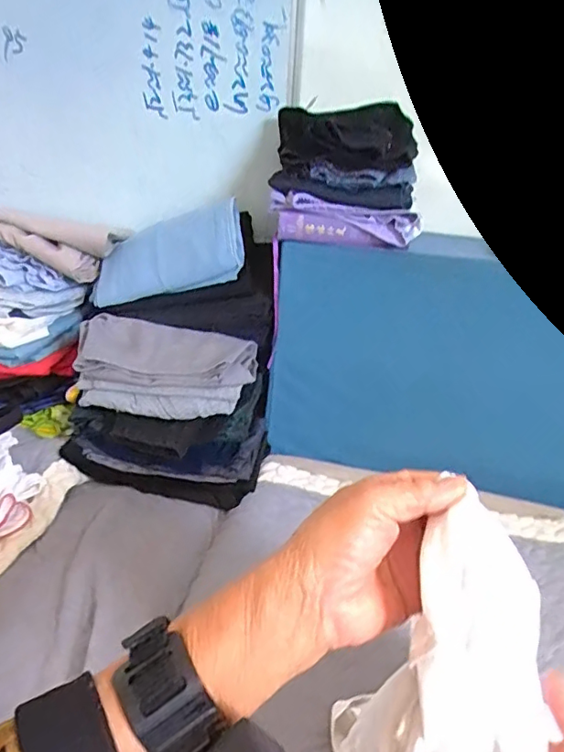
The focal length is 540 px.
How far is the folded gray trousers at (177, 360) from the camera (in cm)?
75.3
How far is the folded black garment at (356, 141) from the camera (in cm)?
75.8
